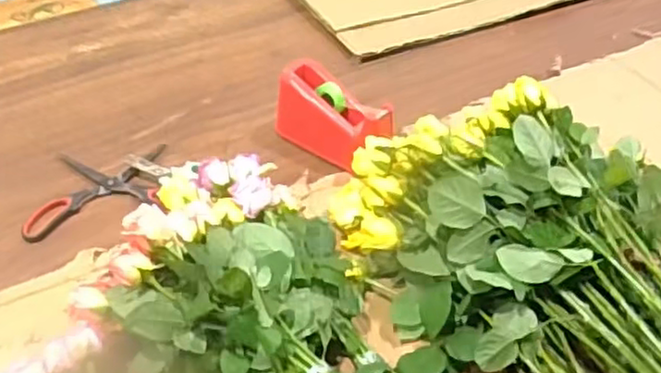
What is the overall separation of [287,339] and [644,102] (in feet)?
2.86

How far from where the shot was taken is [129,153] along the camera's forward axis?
1025 millimetres

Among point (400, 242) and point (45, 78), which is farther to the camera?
point (45, 78)

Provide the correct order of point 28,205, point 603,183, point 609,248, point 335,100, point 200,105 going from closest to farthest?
point 609,248
point 603,183
point 28,205
point 335,100
point 200,105

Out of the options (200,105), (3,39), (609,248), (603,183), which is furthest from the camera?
(3,39)

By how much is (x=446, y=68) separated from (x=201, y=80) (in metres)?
0.47

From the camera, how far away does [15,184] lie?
0.97 meters

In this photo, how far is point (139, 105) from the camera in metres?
1.14

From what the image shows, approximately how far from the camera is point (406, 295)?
0.80m

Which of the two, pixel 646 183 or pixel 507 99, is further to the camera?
pixel 646 183

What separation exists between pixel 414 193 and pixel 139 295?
37.0 cm

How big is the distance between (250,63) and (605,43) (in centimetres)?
73.5

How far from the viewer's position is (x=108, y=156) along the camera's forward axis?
101.5 cm

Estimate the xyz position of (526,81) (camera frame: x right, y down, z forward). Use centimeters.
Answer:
(24.6, -13.1, 85.1)

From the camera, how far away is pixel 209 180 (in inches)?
35.06

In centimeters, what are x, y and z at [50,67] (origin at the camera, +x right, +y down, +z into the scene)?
(-51.4, -21.9, 124.0)

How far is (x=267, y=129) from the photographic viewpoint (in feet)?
3.60

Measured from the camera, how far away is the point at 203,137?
107.5 cm

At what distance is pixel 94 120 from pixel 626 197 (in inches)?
31.69

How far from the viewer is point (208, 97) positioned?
1171 mm

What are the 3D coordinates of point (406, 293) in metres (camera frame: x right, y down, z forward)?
(0.089, 0.127, 0.798)

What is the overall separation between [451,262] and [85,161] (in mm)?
566

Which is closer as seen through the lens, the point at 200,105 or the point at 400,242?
the point at 400,242
